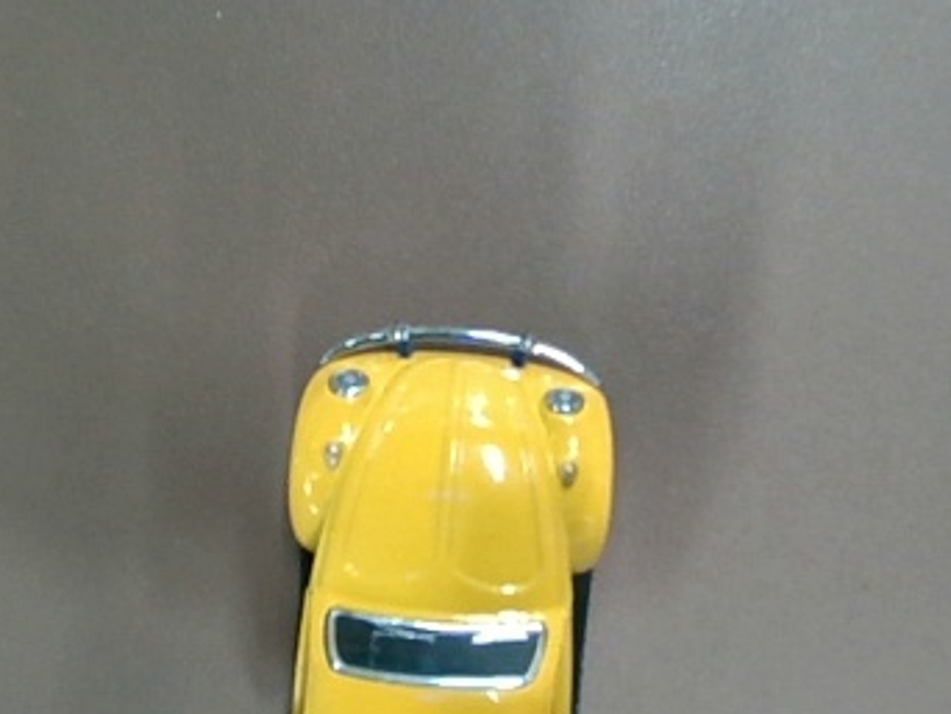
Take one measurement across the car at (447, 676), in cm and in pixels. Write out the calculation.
True size ≈ 3.8 cm
Opposite edges: (295, 672), (576, 681)
Apparent size = sqrt((576 - 295)^2 + (681 - 672)^2) = 281 px
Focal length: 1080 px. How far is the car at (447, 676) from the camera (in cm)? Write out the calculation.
Distance from the camera = focal length * true size / apparent size = 1080 * 3.8 / 281 = 14.6 cm
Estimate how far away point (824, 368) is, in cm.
17.0
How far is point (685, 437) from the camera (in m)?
0.171
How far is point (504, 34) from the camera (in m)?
0.163
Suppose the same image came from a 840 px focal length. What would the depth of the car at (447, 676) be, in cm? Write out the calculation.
Distance from the camera = focal length * true size / apparent size = 840 * 3.8 / 281 = 11.4 cm
